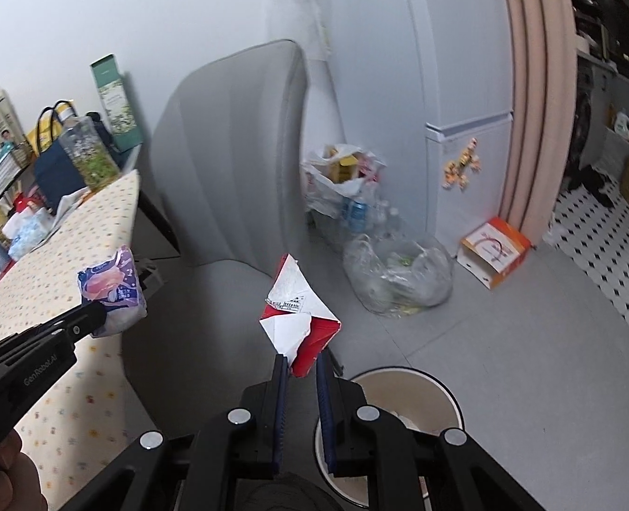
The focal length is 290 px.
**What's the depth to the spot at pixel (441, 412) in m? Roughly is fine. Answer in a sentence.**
Seen from the camera, the spot at pixel (441, 412) lies at a depth of 0.41 m.

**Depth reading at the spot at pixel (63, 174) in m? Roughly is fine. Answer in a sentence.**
The estimated depth of the spot at pixel (63, 174) from the camera is 0.50 m.

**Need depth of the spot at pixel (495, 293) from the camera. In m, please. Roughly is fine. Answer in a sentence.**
From the viewpoint of this photo, the spot at pixel (495, 293) is 0.93 m away.

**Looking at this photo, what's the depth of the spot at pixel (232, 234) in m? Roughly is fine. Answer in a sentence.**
The estimated depth of the spot at pixel (232, 234) from the camera is 0.63 m.

